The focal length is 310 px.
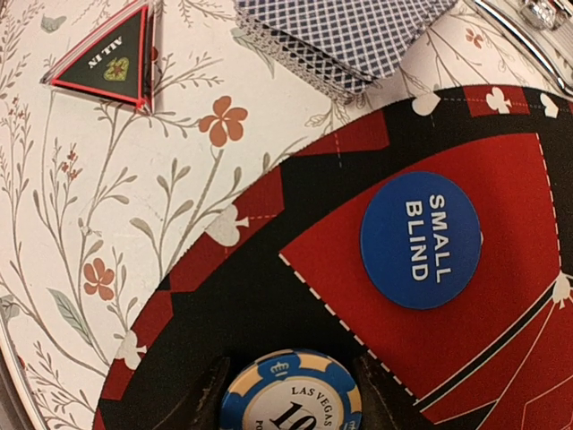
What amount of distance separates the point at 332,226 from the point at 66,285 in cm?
10.7

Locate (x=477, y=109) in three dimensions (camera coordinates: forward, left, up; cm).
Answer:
(11.0, -8.3, 4.5)

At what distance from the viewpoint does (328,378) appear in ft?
0.242

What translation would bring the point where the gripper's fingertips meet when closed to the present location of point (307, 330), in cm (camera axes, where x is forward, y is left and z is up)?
(0.4, -0.5, 1.3)

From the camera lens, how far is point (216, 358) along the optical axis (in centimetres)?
9.3

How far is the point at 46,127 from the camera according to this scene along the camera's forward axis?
0.351 feet

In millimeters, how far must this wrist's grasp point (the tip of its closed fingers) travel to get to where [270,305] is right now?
23

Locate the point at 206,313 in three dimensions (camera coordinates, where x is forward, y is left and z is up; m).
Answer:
(0.097, 0.028, -0.034)

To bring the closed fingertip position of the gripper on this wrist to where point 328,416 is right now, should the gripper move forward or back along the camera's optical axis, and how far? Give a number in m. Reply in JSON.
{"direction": "back", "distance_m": 0.021}

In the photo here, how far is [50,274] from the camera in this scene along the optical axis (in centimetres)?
9.8

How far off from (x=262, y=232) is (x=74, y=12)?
0.165 metres

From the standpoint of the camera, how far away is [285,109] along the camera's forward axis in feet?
0.360

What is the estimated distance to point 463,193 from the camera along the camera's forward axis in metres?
0.102

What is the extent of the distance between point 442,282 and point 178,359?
9.7 cm

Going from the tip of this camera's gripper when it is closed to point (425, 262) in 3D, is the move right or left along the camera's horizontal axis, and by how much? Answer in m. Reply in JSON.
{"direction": "right", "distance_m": 0.046}

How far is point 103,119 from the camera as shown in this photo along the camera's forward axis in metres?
0.108

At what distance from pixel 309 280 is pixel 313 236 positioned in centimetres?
1.5

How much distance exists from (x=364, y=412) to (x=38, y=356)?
0.442 feet

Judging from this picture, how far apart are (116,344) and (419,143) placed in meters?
0.138

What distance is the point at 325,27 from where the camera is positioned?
8.8 centimetres

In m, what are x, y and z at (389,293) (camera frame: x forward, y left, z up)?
(0.096, -0.034, -0.027)

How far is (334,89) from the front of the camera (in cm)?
10.0
